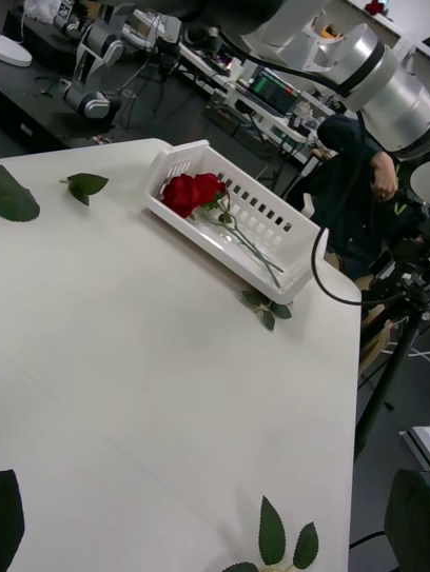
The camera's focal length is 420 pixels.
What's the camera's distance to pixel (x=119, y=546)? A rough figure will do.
Around 35 cm.
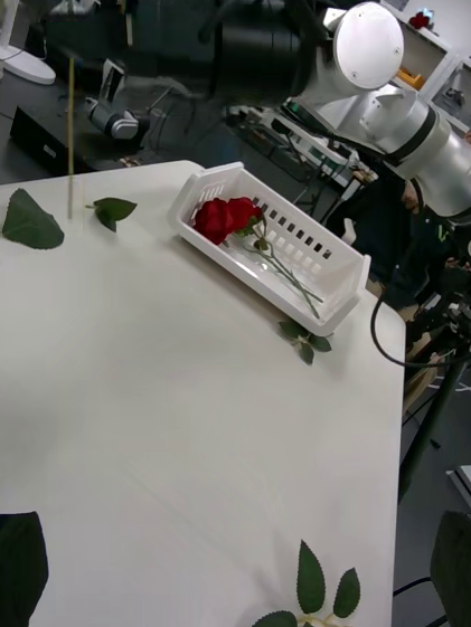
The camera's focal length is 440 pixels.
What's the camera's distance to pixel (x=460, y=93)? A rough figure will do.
Around 459 cm.
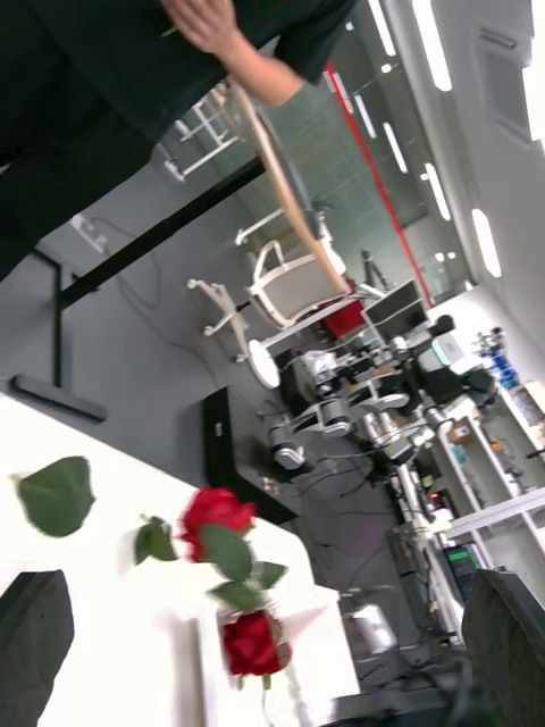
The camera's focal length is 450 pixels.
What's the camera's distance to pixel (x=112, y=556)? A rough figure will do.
Around 54 cm.
